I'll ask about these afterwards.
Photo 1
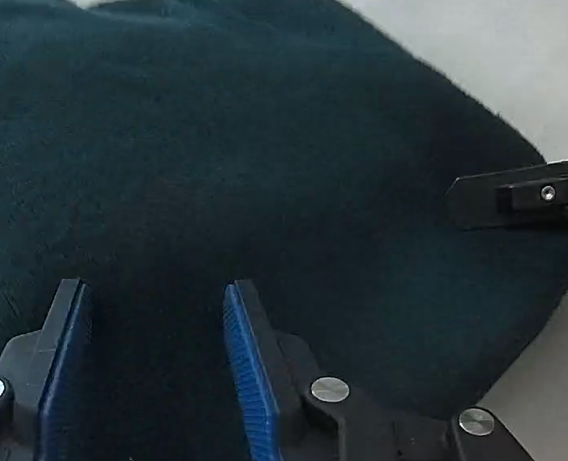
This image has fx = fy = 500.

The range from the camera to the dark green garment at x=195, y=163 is 15.6 cm.
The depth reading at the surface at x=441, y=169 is 18.2 cm.
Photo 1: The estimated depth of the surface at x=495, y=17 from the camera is 35.1 cm.
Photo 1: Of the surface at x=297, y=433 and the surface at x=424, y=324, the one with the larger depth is the surface at x=424, y=324.
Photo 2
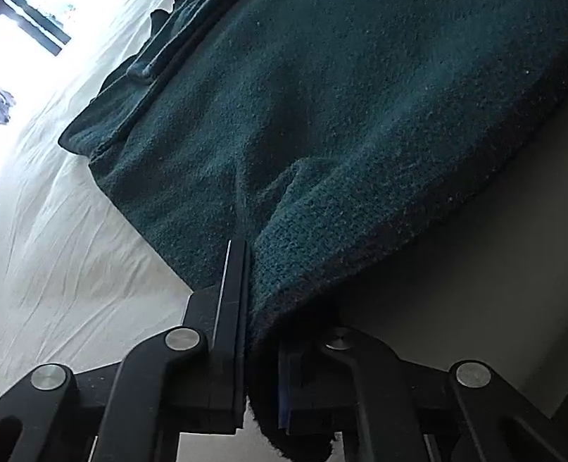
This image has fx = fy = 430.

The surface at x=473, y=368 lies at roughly 7.7 cm from the camera.
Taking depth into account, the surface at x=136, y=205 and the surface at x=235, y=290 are 21.6 cm apart.
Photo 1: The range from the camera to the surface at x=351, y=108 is 18.5 cm.
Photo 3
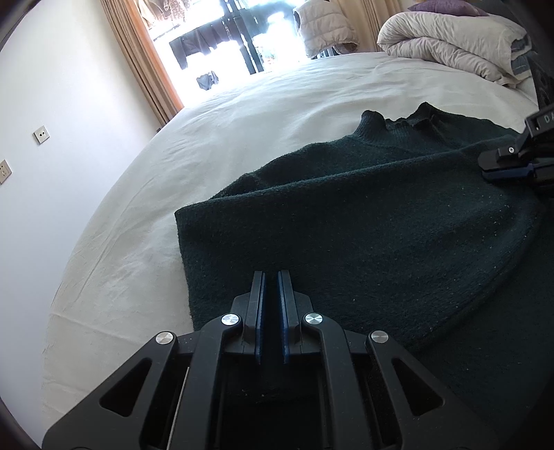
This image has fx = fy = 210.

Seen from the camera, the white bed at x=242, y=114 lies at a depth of 43.3 cm.
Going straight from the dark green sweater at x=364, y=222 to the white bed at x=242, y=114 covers 40.2 cm.
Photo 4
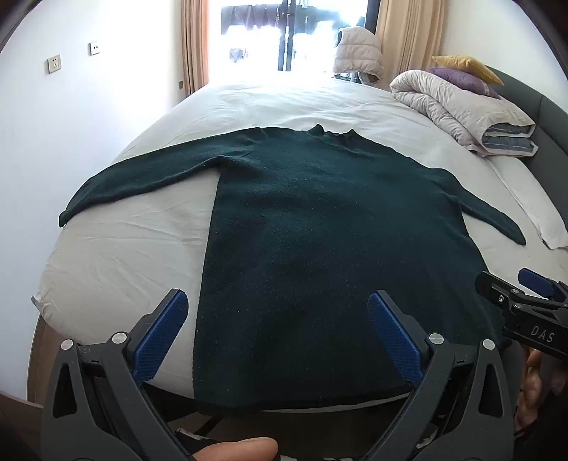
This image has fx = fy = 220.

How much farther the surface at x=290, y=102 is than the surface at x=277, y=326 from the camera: 60.7 cm.
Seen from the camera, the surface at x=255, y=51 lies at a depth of 261.4 cm.
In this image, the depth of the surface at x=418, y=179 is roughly 49.5 cm.
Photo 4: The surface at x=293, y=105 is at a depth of 83.3 cm.
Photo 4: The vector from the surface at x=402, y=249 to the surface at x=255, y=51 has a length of 371.6 cm.
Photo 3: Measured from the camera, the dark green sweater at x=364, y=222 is 14.3 cm away.
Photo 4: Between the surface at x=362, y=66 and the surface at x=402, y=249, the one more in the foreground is the surface at x=402, y=249.
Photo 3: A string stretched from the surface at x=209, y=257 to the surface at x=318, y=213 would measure 8.7 cm.
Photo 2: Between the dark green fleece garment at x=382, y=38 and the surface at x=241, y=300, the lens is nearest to the surface at x=241, y=300.
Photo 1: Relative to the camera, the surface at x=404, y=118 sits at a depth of 18.9 cm.
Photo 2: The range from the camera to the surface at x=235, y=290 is 10.3 cm.
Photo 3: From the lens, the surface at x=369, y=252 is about 12.9 cm away.
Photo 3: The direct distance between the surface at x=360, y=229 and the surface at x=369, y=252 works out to 1.9 cm.
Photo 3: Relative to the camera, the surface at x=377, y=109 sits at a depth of 28.0 cm.
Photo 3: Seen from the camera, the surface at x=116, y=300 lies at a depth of 16.8 cm.
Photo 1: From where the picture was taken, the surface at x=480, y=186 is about 17.1 cm away.
